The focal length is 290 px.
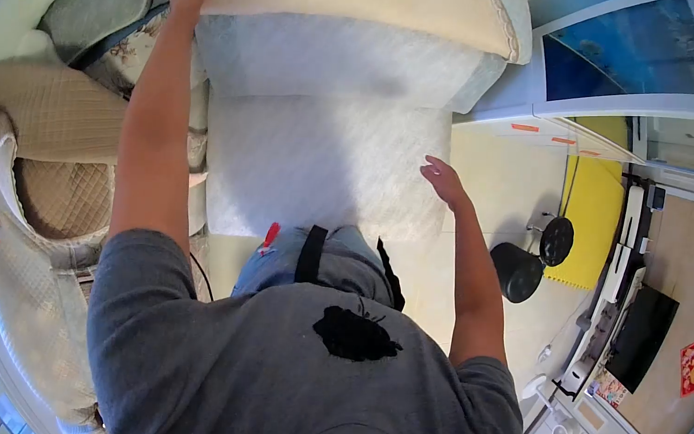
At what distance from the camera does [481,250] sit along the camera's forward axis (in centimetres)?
46.9

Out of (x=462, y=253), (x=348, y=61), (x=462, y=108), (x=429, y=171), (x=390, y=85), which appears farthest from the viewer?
(x=462, y=108)

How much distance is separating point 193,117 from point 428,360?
971 mm

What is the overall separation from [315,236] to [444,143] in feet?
2.337

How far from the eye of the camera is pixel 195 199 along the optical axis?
90.3 centimetres

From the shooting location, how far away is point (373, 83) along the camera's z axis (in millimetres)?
757

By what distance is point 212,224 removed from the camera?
3.172 ft

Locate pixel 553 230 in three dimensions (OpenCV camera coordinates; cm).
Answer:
(128.1, 9.5, 141.3)

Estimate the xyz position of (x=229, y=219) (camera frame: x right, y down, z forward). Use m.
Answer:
(-0.415, 0.009, 0.948)

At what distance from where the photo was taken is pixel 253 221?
3.128 feet

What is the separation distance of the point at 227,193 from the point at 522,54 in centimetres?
99.2

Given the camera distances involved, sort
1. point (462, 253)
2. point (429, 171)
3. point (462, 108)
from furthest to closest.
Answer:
point (462, 108)
point (429, 171)
point (462, 253)

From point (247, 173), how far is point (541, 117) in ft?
3.292

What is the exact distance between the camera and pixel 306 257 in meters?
0.443

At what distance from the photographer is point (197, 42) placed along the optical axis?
0.577 metres

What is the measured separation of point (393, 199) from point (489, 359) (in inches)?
29.03

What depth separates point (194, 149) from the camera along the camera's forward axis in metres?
0.849

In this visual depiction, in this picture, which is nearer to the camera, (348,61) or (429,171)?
(429,171)

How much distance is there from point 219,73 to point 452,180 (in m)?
0.702

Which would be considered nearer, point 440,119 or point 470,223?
point 470,223

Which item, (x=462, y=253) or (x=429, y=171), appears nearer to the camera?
(x=462, y=253)

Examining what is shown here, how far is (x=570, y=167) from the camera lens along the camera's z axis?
1469 mm

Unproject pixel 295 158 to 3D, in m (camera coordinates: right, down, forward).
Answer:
(-0.167, -0.189, 0.898)
